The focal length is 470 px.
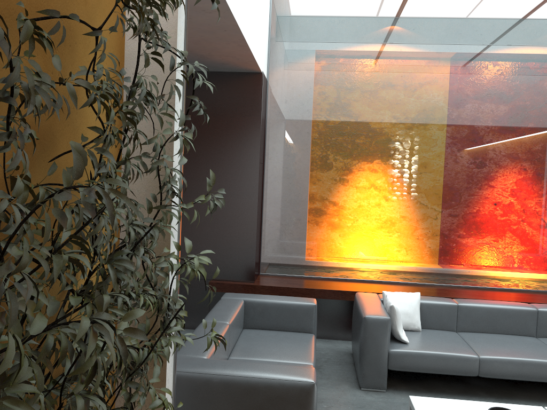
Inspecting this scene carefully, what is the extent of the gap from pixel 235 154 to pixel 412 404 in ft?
10.3

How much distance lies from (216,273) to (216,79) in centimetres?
361

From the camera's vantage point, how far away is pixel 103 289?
163 centimetres

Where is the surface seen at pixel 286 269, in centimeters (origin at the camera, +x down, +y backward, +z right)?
(80, -590, 16)

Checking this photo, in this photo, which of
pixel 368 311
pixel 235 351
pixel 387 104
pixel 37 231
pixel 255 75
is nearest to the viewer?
pixel 37 231

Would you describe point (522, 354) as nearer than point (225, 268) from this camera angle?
Yes

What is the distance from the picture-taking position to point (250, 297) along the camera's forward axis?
4.51 metres

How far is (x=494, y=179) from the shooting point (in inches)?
222

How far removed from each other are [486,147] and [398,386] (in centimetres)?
304

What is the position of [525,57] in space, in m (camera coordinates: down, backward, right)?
(-1.72, -5.53, 2.94)

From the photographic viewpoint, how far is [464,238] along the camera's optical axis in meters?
5.69

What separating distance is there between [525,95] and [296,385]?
4.63 metres

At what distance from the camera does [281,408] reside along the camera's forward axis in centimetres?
269

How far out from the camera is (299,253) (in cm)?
588

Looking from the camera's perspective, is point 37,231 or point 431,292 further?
point 431,292

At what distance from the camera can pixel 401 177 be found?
5.72 metres

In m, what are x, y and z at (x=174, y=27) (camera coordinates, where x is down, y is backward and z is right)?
(-0.82, -2.19, -0.46)

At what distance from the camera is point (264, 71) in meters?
5.53

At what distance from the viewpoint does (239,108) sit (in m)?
5.38

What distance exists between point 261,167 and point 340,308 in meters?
1.87

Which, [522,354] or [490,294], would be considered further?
[490,294]

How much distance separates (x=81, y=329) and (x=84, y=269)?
198mm

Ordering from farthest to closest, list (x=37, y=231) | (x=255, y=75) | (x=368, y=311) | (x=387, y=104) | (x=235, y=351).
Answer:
(x=387, y=104) → (x=255, y=75) → (x=368, y=311) → (x=235, y=351) → (x=37, y=231)
